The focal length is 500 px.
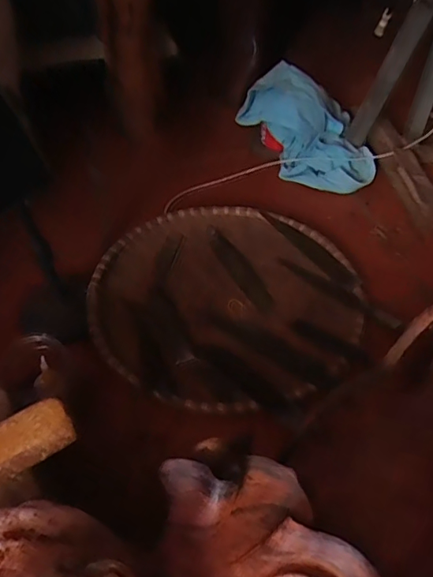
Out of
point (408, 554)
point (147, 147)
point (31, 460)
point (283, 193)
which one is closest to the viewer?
point (408, 554)

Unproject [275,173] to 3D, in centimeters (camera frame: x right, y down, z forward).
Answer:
(9.9, -19.2, 83.5)

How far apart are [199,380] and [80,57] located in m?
0.67

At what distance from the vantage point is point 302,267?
69.2cm

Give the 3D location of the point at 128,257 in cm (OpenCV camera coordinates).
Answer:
(-12.2, -4.2, 68.9)

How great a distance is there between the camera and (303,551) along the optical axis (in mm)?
232

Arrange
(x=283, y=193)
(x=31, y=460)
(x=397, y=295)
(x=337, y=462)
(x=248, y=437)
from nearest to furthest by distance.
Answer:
(x=337, y=462) → (x=31, y=460) → (x=248, y=437) → (x=397, y=295) → (x=283, y=193)

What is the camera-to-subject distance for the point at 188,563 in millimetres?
240

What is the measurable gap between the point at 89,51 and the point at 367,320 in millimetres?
688

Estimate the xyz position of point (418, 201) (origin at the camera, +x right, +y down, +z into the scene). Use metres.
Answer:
(0.310, -0.133, 0.762)

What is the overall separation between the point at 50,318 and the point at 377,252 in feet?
1.51

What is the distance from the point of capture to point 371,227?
0.77 metres

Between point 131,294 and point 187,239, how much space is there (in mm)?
127

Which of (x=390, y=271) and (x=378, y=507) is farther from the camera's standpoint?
(x=390, y=271)

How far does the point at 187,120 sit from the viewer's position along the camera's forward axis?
0.97 metres

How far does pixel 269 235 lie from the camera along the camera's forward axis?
727 millimetres

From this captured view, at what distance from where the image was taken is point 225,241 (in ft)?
2.41

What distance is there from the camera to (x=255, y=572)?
0.750 ft

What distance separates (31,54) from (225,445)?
33.90 inches

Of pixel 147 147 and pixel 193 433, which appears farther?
pixel 147 147

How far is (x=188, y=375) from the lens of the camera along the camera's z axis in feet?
1.84

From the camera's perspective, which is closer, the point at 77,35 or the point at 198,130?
the point at 77,35

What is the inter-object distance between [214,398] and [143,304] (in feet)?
0.61
